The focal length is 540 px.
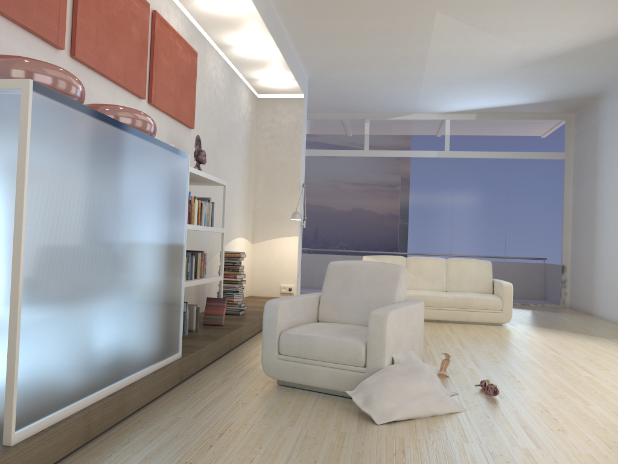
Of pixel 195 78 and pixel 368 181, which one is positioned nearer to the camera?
pixel 195 78

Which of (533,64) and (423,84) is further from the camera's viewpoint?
(423,84)

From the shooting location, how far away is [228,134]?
677cm

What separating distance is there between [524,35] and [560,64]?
1.30 m

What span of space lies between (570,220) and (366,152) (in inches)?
157

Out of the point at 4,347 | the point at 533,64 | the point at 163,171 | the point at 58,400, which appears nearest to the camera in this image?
the point at 4,347

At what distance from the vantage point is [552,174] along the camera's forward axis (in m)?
9.99

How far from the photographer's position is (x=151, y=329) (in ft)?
10.5

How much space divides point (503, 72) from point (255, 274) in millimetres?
4703

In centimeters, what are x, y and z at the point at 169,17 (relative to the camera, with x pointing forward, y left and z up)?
(491, 128, 197)

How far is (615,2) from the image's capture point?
18.1 feet

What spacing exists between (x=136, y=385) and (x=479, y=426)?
6.27ft

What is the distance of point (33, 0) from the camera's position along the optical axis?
118 inches

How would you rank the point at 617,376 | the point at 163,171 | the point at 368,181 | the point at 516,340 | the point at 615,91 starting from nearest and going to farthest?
the point at 163,171 → the point at 617,376 → the point at 516,340 → the point at 615,91 → the point at 368,181

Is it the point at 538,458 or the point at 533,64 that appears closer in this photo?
the point at 538,458

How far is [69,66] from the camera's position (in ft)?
11.2

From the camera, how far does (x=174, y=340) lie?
139 inches

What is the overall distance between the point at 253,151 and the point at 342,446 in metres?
5.98

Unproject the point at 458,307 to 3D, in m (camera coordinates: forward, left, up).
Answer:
(7.10, -1.98, -1.00)

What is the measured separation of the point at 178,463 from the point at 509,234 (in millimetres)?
8930

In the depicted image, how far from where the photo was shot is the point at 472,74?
791 cm

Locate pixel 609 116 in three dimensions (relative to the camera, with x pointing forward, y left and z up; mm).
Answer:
(8273, -4651, 1777)

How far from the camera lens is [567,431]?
9.61 feet
